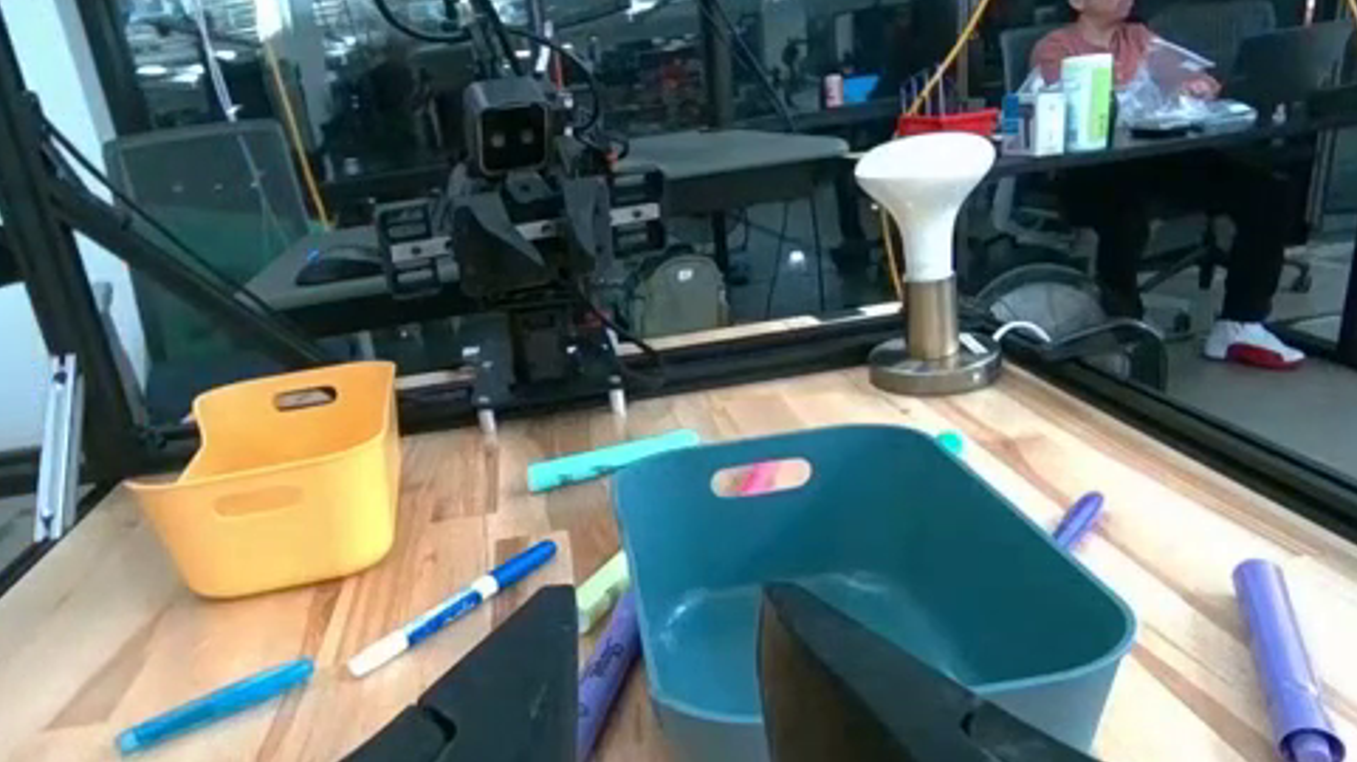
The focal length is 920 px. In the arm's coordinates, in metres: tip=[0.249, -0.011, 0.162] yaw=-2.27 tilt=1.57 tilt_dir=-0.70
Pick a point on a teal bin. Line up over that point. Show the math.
Teal bin: pixel (890, 534)
Where the gripper would land: below the image
Offset right in the image ≈ 0.108 m
Offset up in the image ≈ 0.288 m
Image right, in the arm's axes = (cos(yaw), sin(yaw)) = (cos(-2.27), sin(-2.27)) = (-0.644, -0.765)
Image up, in the arm's axes = (-sin(yaw), cos(yaw)) = (0.765, -0.644)
Move = offset right × image right + offset up × image up = 0.108 × (-0.644, -0.765) + 0.288 × (0.765, -0.644) = (0.151, -0.268) m
Goal = tip + move = (0.249, -0.011) + (0.151, -0.268) = (0.400, -0.279) m
Length of the move = √(0.151² + (-0.268)²) = 0.308 m
Already lined up (within 0.02 m)? 0.308 ≥ 0.02, so no
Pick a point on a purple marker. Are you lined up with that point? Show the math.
Purple marker: pixel (1310, 743)
Where the gripper would land: below the image
Offset right in the image ≈ 0.205 m
Offset up in the image ≈ 0.153 m
Image right, in the arm's axes = (cos(yaw), sin(yaw)) = (cos(-2.27), sin(-2.27)) = (-0.644, -0.765)
Image up, in the arm's axes = (-sin(yaw), cos(yaw)) = (0.765, -0.644)
Move = offset right × image right + offset up × image up = 0.205 × (-0.644, -0.765) + 0.153 × (0.765, -0.644) = (-0.015, -0.255) m
Goal = tip + move = (0.249, -0.011) + (-0.015, -0.255) = (0.234, -0.266) m
Length of the move = √((-0.015)² + (-0.255)²) = 0.255 m
Lined up (within 0.02 m)? 0.255 ≥ 0.02, so no
